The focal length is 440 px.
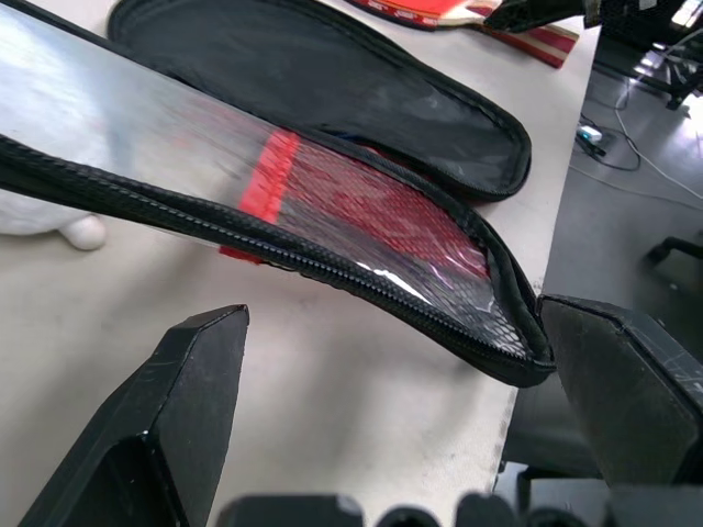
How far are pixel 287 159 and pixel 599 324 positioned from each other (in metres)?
0.127

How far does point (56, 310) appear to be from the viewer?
145 millimetres

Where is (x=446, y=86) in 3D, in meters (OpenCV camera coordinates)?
(0.064, -0.121, 0.288)

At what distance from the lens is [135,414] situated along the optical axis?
2.38 inches

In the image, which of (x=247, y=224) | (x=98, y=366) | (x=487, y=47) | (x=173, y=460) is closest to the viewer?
(x=173, y=460)

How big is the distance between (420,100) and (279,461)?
0.229m

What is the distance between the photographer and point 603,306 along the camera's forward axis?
0.085 metres

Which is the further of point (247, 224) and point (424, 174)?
point (424, 174)

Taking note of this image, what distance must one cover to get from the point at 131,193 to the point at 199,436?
1.79 inches

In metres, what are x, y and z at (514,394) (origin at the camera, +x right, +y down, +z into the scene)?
(0.065, 0.051, 0.171)

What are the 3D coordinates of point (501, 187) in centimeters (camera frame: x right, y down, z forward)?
(8.2, -4.3, 23.5)

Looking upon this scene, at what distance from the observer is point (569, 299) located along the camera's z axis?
0.097 m

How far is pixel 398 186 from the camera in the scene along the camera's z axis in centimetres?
21.1

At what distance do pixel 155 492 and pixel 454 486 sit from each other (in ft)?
0.376

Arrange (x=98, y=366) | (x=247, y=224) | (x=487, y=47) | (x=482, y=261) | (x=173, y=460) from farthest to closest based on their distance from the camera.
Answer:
(x=487, y=47), (x=482, y=261), (x=98, y=366), (x=247, y=224), (x=173, y=460)

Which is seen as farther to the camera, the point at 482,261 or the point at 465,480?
the point at 482,261

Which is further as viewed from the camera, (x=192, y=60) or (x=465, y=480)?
(x=192, y=60)

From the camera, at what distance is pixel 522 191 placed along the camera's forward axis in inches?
9.82

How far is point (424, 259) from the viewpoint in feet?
0.587

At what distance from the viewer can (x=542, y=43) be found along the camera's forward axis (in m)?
0.352

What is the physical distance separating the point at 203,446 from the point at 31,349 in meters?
0.099

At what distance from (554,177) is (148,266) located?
23.2 cm

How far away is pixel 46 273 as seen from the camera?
0.497 feet
